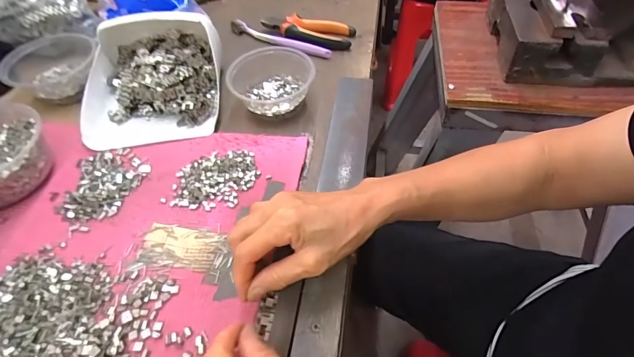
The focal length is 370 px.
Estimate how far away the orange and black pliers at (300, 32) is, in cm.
59.7
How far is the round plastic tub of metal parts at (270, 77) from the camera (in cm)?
48.2
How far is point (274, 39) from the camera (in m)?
0.579
